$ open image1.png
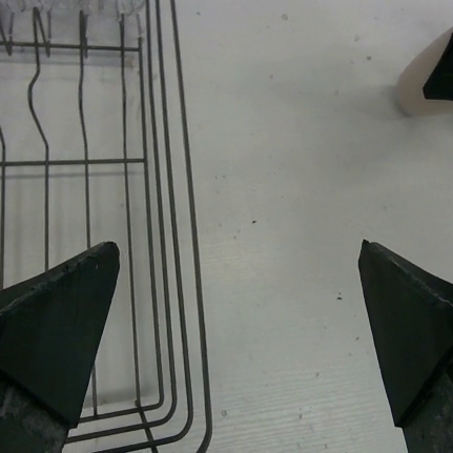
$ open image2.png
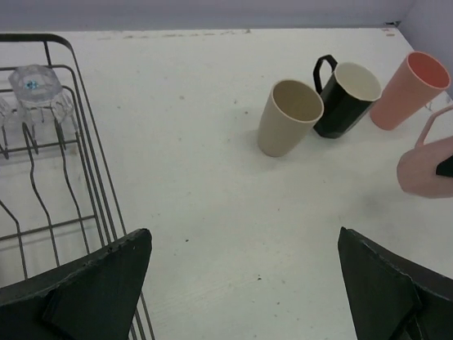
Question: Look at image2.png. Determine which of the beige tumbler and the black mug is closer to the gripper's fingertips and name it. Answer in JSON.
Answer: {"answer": "beige tumbler"}

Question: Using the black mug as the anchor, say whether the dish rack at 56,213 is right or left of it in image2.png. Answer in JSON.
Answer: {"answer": "left"}

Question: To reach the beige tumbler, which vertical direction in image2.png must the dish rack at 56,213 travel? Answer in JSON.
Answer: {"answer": "up"}

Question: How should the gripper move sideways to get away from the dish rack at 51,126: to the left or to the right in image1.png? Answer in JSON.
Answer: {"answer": "right"}

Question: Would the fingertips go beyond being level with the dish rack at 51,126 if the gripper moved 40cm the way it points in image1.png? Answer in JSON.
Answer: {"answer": true}

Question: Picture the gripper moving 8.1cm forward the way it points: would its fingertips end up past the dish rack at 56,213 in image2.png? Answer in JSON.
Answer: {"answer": false}

